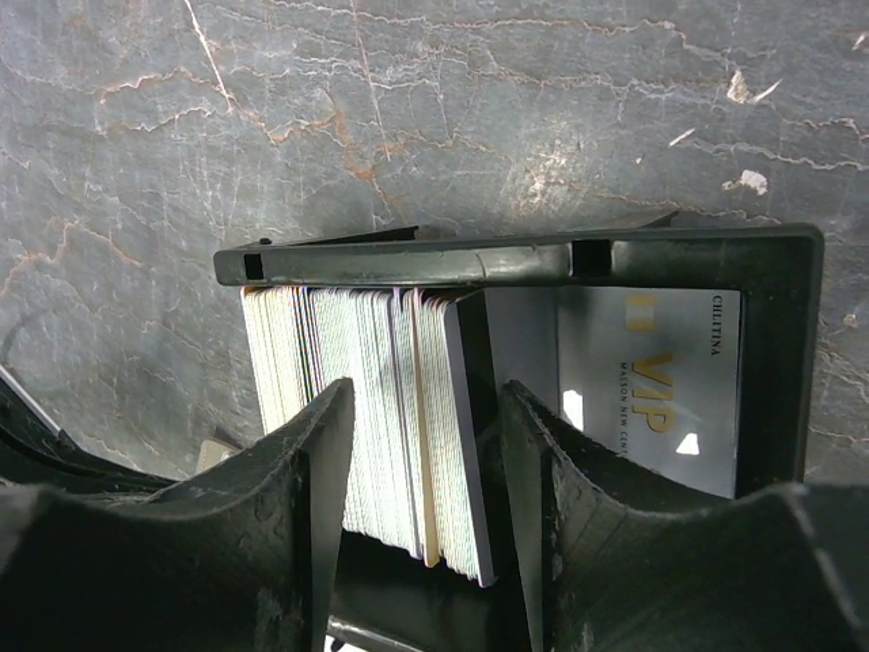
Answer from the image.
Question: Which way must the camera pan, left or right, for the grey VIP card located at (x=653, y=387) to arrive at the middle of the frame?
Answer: Right

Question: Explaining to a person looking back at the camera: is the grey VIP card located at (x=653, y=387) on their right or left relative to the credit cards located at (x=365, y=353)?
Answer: Left

